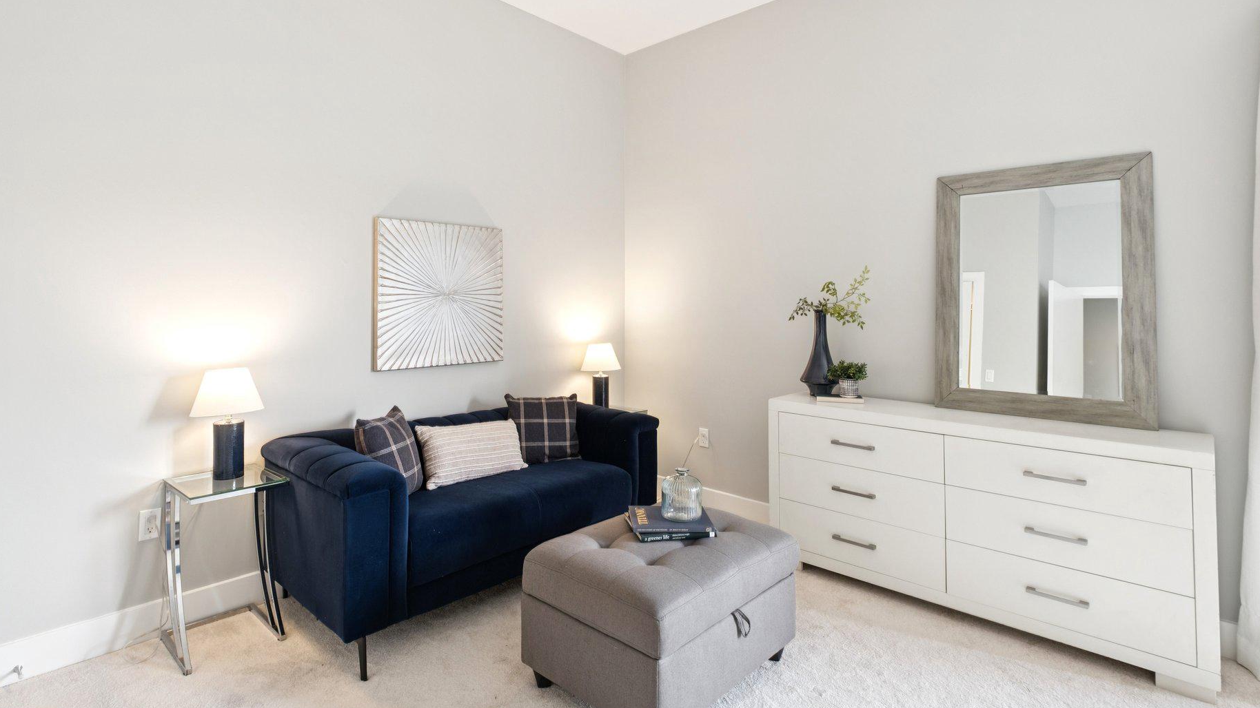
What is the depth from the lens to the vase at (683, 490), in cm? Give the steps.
Edges: (681, 467), (681, 522)
Real span across the line of sight: about 20.5 cm
Apparent span = 522 - 467 = 55 px
Focal length: about 590 px
Depth = focal length * real span / apparent span = 590 * 20.5 / 55 = 219.9 cm
